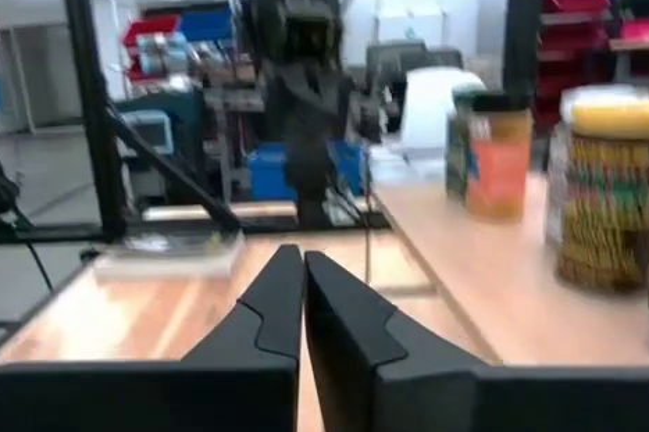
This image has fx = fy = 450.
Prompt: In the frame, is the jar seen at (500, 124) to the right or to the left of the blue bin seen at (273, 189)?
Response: right

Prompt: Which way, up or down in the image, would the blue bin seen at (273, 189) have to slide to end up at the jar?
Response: up

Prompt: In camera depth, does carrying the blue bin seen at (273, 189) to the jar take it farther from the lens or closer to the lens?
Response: closer

